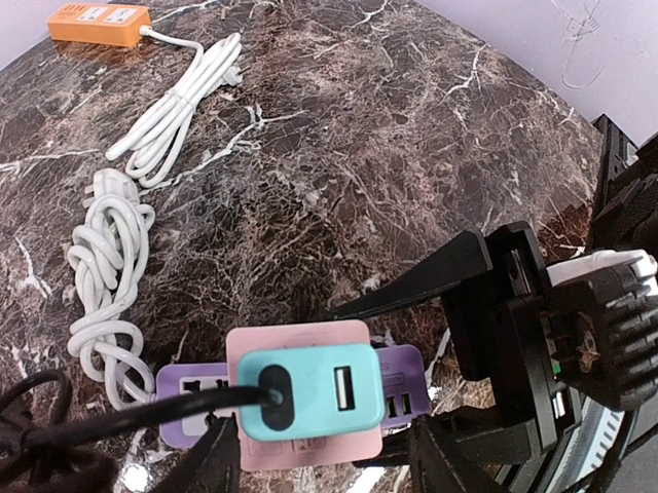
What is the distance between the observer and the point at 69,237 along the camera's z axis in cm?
22.9

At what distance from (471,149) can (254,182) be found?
0.718 ft

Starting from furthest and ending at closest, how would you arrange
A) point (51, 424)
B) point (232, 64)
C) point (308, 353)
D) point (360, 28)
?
point (360, 28), point (232, 64), point (51, 424), point (308, 353)

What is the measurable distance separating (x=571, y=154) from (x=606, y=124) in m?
0.192

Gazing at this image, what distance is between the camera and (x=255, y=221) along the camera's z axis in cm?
25.8

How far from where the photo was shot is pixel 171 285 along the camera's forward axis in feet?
0.751

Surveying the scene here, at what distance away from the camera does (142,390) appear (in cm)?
18.6

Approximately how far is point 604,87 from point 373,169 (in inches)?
19.46

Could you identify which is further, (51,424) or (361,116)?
(361,116)

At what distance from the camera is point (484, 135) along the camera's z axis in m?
0.343

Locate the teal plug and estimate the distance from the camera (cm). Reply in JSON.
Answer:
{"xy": [308, 395], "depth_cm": 8.9}

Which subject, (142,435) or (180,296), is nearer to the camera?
(142,435)

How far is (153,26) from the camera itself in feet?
1.145

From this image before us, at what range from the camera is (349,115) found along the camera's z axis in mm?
319

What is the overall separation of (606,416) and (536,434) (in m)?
0.227

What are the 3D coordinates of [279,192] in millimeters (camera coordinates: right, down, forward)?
(-32, -43, 272)

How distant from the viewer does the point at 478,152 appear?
0.328 meters

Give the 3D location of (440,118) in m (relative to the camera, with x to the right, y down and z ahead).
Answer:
(0.126, -0.136, 0.340)
